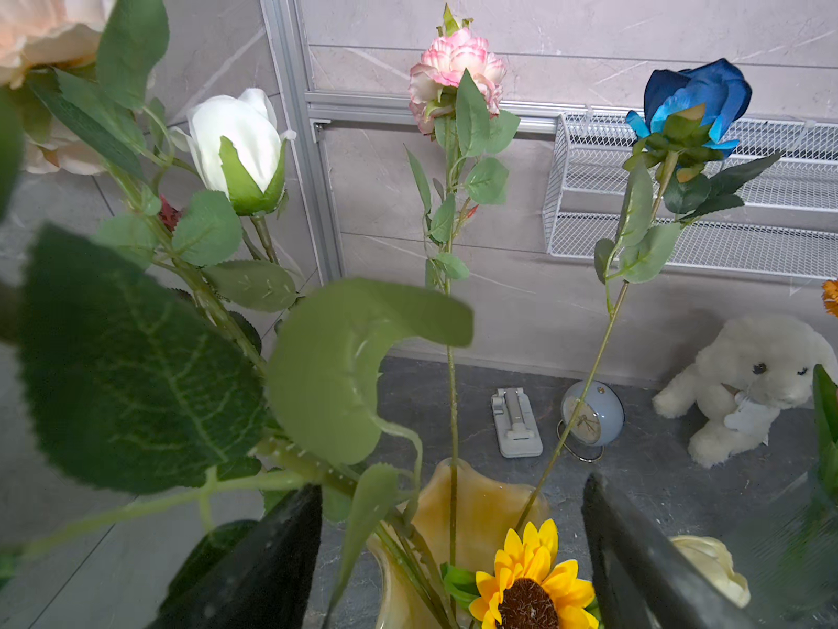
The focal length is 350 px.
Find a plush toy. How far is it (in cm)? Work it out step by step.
Pixel: (747, 378)
Opposite edges: (710, 344), (775, 417)
Apparent size = √((775 - 710)² + (417 - 344)²) = 98 px
Physical size ≈ 14.0 cm
Distance = focal length × physical size / apparent size = 350 × 14.0 / 98 = 50.0 cm
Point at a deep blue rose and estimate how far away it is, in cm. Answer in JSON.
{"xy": [715, 86], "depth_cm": 21.2}
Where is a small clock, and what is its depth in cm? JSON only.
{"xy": [596, 429], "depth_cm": 50.5}
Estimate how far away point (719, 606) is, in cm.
5.6
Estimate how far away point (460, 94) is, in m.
0.25
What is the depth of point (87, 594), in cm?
28.6
